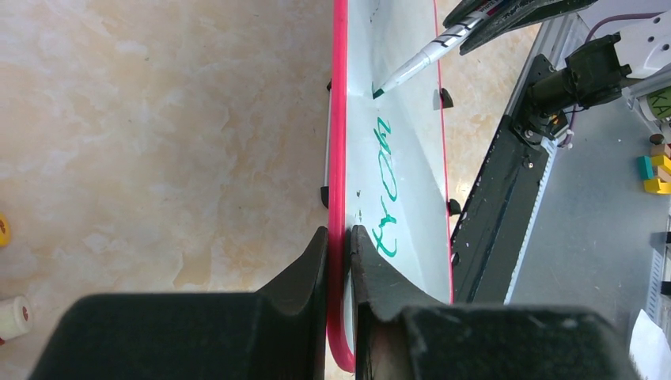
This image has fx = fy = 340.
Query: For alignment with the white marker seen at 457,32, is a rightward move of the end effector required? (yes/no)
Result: yes
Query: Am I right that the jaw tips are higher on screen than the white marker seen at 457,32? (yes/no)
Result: No.
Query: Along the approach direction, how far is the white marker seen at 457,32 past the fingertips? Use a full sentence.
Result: In the pointing direction, the distance still to close between the jaws and the white marker seen at 457,32 is 100mm.
